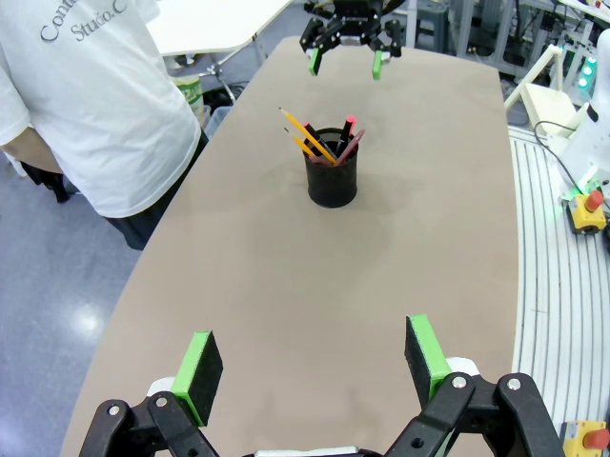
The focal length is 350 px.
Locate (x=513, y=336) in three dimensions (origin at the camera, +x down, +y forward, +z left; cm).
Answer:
(14.6, 42.1, -29.6)

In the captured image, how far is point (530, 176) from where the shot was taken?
28.74 inches

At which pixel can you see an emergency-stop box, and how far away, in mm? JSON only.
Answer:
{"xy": [586, 204], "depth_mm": 593}

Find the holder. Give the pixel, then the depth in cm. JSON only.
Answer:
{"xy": [333, 180], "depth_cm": 50.3}

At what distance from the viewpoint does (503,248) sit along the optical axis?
1.627ft

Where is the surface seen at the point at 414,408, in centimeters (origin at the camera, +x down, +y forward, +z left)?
(22.3, 39.1, -13.7)

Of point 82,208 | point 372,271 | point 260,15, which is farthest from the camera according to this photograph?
point 82,208

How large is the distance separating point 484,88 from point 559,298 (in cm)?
51.1

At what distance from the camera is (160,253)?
54.4 cm

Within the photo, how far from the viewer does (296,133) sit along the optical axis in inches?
25.95

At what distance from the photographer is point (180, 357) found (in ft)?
1.48

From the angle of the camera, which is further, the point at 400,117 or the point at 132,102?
the point at 400,117

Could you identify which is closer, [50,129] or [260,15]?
[50,129]

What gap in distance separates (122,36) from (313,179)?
18.03 inches

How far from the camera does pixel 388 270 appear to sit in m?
0.50

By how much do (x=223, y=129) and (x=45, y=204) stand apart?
2.11m

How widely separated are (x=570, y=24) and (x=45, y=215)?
4.14 meters

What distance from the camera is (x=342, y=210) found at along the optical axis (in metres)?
0.56

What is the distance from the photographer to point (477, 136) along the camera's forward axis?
62.4 centimetres
